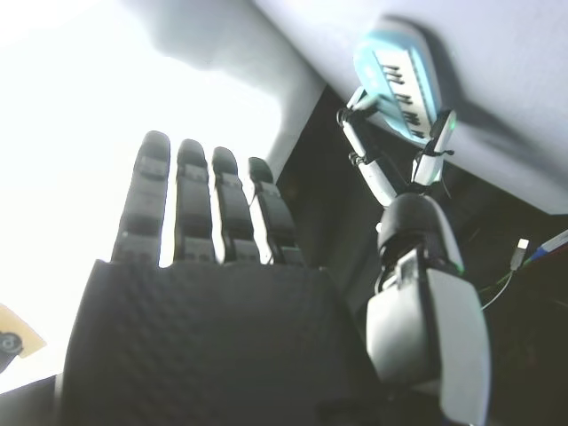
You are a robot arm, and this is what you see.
range to point 390,35 ... 27.0 centimeters.
farther target (point 531,22, point 390,25) ... Point 390,25.
3D dist point 390,35 to point 531,22 ... 12.1 centimeters.
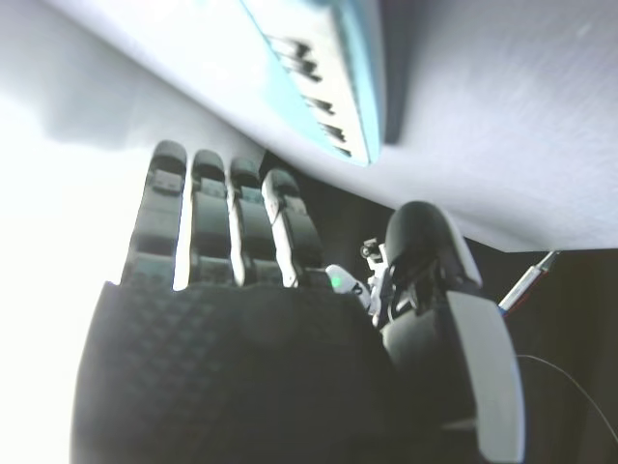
range to point 361,227 ... 86.6 centimeters.
farther target (point 323,195, point 134,85) ... Point 323,195.
3D dist point 323,195 to point 134,85 ... 56.1 centimeters.
